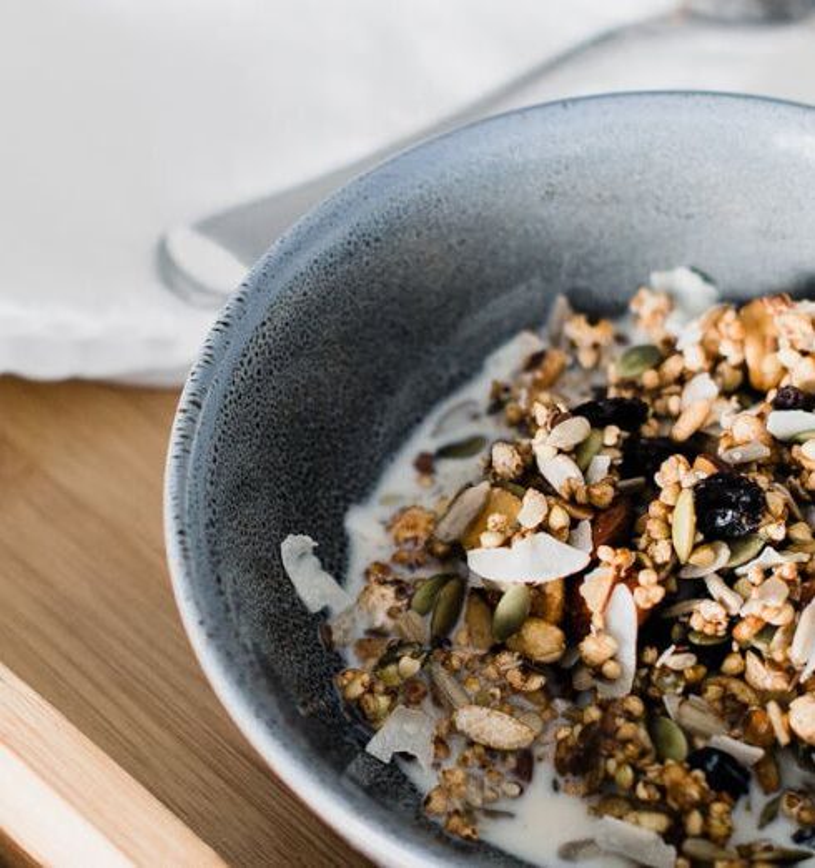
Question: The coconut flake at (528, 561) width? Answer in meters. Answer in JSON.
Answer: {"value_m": 0.007}

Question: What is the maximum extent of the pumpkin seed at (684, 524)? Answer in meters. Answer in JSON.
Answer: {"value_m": 0.011}

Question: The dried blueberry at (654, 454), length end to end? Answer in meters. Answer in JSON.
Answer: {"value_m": 0.013}

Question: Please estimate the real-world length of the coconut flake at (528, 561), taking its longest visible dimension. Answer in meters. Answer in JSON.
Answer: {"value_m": 0.019}

